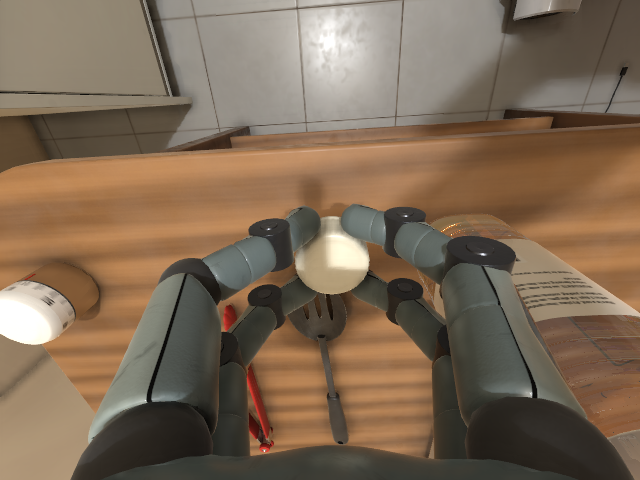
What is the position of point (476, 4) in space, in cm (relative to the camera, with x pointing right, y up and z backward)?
(44.1, 66.3, -75.3)

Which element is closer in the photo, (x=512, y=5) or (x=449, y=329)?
(x=449, y=329)

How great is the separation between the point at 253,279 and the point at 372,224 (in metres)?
0.052

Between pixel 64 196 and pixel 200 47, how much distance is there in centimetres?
79.4

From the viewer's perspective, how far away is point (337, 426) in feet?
1.271

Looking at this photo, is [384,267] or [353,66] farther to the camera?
[353,66]

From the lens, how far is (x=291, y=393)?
380mm

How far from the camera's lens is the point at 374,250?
0.268 metres

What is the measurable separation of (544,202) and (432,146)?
0.393 feet

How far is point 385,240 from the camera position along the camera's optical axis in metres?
0.109

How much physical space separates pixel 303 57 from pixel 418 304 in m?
0.923

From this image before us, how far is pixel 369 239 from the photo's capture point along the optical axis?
0.114 metres

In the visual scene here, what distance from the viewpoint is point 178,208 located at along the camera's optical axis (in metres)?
0.252

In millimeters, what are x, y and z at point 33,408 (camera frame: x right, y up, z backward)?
(-825, -485, -769)

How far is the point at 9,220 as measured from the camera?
0.261 metres

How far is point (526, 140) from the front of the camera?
0.218 metres

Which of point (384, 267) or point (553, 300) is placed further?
point (384, 267)

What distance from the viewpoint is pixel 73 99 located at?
1.527ft

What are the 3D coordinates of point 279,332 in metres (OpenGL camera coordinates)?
(-0.049, -0.112, -0.324)

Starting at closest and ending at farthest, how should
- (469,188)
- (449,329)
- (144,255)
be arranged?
(449,329), (469,188), (144,255)

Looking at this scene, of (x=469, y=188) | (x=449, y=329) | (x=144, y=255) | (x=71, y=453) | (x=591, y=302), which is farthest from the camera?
(x=71, y=453)

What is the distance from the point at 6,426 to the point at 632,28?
2081 millimetres

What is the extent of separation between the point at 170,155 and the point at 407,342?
324 mm
